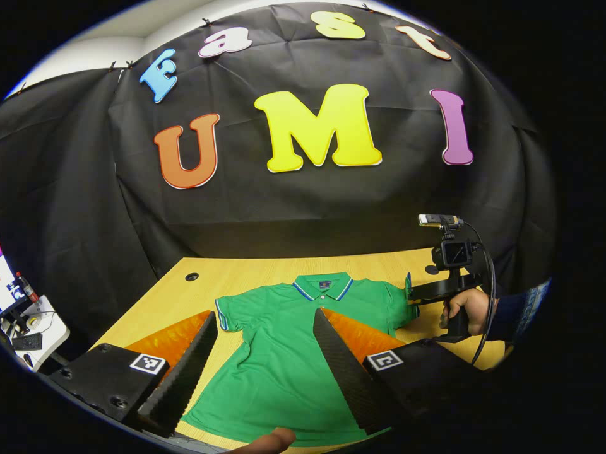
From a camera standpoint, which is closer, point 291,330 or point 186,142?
point 291,330

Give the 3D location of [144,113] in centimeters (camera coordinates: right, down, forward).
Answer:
(-64.3, -57.6, 53.2)

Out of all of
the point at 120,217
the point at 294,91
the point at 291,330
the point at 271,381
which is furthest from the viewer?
the point at 120,217

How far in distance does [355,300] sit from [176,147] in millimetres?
824

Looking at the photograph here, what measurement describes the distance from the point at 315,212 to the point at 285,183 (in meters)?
0.137

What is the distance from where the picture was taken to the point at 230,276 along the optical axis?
629 mm

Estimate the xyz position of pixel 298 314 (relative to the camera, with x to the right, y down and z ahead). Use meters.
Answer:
(-0.004, 0.242, 0.453)

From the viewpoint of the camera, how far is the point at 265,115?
540 millimetres

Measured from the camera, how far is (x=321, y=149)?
0.557 m

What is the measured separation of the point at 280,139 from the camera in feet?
1.831

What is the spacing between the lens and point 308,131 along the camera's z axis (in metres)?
0.541

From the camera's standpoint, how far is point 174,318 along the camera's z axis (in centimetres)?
42.1

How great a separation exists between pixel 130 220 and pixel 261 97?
0.806 metres

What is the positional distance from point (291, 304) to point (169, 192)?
641mm

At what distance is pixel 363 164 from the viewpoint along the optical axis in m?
0.559

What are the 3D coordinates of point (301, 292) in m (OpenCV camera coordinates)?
(0.000, 0.205, 0.528)

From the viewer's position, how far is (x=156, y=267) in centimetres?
79.9

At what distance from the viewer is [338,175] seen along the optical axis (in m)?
0.583

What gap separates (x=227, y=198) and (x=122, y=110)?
78.0 centimetres

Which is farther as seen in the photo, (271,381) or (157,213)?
(157,213)

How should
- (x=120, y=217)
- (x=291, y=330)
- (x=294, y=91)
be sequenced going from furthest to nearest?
1. (x=120, y=217)
2. (x=294, y=91)
3. (x=291, y=330)

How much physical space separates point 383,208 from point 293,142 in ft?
1.168

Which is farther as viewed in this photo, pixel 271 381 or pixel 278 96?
pixel 278 96
